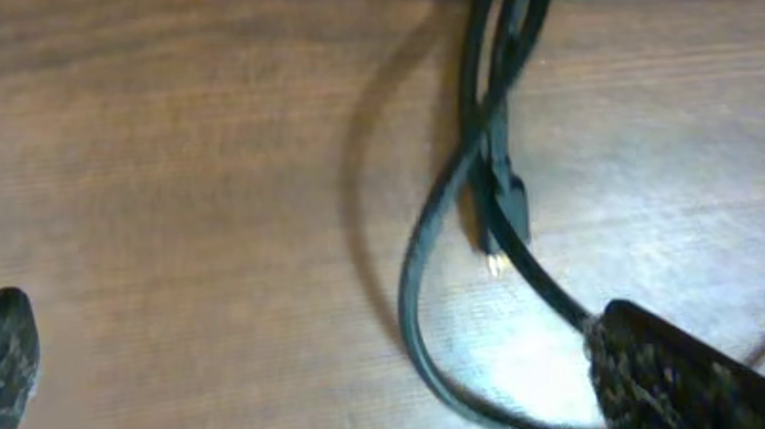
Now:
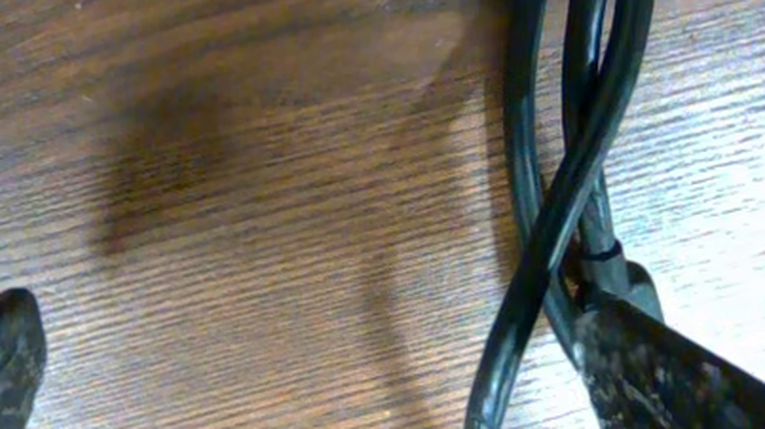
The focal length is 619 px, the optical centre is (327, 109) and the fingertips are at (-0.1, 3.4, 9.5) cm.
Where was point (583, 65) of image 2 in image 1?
[506, 34]
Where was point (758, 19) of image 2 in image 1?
[611, 40]
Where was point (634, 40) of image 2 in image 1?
[538, 30]
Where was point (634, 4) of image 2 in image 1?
[539, 10]
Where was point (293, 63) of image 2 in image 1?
[328, 15]
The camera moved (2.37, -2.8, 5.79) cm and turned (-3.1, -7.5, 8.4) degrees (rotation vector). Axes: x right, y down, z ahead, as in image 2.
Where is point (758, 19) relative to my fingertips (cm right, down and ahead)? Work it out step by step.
Match in image 1: (611, 40)
Lens distortion: small
Corrected for the turn = (611, 40) rotated by (3.1, 7.5, -8.4) degrees = (702, -51)
Disparity in y = -51 - 19 = -70 px
Pixels from centre = -51 - 109 = -160 px
Depth = (focal length * move down - pixels from centre * move ahead) / disparity = (619 * (-2.8) - (-160) * 5.79) / (-70) = (-1733.2 - (-926.4)) / (-70) = -806.8 / (-70) = 11.5 cm
Right of the camera = (x - centre x) * depth / focal length = (758 - 327) * 11.5 / 619 = 8.0 cm
Down from the camera = (y - centre y) * depth / focal length = (19 - 109) * 11.5 / 619 = -1.7 cm
Offset = (right, down, depth) - fingertips = (8.0, -1.7, 11.5) - (-0.1, 3.4, 9.5) = (8.1, -5.1, 2.0) cm
Is that point where the fingertips would close? no
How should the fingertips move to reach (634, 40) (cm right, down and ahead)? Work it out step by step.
Match in image 1: (538, 30)
Lens distortion: small
Corrected for the turn = (538, 30) rotated by (3.1, 7.5, -8.4) degrees = (618, -48)
Disparity in y = -48 - 40 = -88 px
Pixels from centre = -48 - 109 = -157 px
Depth = (focal length * move down - pixels from centre * move ahead) / disparity = (619 * (-2.8) - (-157) * 5.79) / (-88) = (-1733.2 - (-909.03)) / (-88) = -824.17 / (-88) = 9.4 cm
Right of the camera = (x - centre x) * depth / focal length = (634 - 327) * 9.4 / 619 = 4.7 cm
Down from the camera = (y - centre y) * depth / focal length = (40 - 109) * 9.4 / 619 = -1.0 cm
Offset = (right, down, depth) - fingertips = (4.7, -1.0, 9.4) - (-0.1, 3.4, 9.5) = (4.8, -4.4, -0.1) cm
Is that point where the fingertips would close? no
